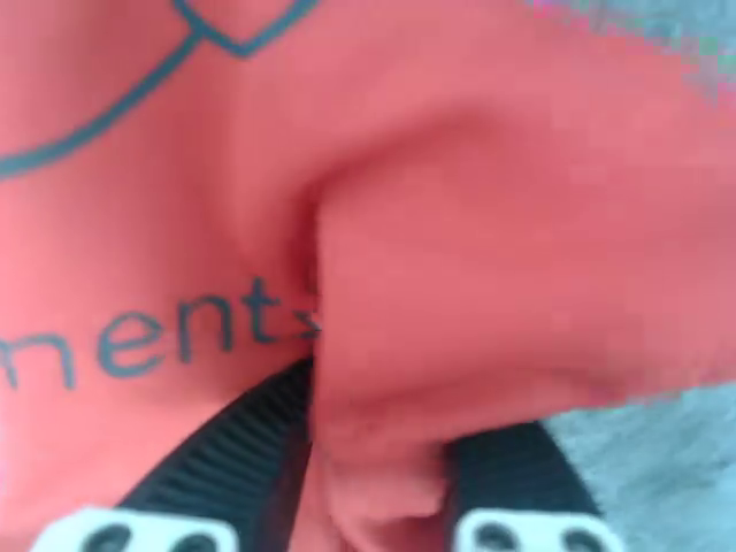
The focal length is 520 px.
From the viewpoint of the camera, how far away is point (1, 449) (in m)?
0.115

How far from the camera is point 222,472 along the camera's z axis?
0.288 ft

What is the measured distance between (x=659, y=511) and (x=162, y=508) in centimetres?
12.5

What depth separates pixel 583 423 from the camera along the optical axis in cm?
12.3

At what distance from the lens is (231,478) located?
3.42 inches

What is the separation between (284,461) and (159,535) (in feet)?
0.084

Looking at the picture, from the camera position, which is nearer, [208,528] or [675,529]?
[208,528]

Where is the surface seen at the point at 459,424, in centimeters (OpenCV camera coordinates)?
(1.6, 3.0, 10.4)

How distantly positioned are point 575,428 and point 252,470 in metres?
0.076

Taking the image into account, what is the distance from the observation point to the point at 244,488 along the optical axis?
8.5cm

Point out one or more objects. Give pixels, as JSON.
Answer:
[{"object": "red shirt", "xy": [483, 208]}]

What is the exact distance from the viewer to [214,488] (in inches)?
3.32

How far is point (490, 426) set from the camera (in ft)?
0.339

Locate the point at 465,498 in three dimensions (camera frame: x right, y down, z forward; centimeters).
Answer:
(1.4, 3.6, 8.5)

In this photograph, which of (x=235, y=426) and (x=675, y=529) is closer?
(x=235, y=426)

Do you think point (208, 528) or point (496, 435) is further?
point (496, 435)

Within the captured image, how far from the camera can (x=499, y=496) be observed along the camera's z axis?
3.35 inches
